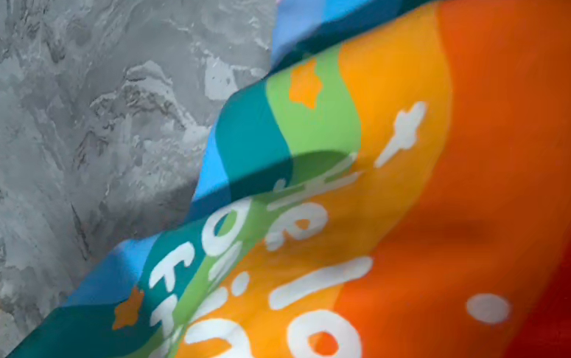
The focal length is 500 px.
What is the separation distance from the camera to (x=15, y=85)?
1.647 feet

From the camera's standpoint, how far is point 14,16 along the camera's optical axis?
51.6 centimetres

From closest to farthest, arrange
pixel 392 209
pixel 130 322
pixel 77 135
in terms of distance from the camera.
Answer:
pixel 392 209
pixel 130 322
pixel 77 135

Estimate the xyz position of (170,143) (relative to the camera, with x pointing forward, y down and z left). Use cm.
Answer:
(30.6, -1.8, 7.2)

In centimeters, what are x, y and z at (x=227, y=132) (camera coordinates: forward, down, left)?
(20.7, -1.6, 2.5)

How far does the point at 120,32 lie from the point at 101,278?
0.591 feet

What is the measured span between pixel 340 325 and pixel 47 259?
38.9cm

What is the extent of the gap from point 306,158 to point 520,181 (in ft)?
0.26

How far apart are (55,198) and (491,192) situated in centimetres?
39.4

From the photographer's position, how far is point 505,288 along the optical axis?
0.325 ft

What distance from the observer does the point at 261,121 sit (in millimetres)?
190

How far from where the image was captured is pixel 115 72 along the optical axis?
0.36m

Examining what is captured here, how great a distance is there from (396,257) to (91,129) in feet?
1.06

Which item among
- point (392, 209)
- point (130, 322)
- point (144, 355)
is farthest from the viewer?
point (130, 322)

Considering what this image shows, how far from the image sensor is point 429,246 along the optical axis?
11.2cm

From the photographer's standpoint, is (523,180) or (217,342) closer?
(523,180)

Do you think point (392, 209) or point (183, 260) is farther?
point (183, 260)

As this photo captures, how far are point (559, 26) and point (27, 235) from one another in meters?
0.47

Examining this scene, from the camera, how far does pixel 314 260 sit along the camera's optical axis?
13.0 centimetres

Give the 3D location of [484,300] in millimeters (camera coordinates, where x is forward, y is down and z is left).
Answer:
(100, 24, -40)

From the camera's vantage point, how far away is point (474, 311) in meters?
0.10

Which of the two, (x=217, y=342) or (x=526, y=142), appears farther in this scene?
(x=217, y=342)

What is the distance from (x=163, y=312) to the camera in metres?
0.20
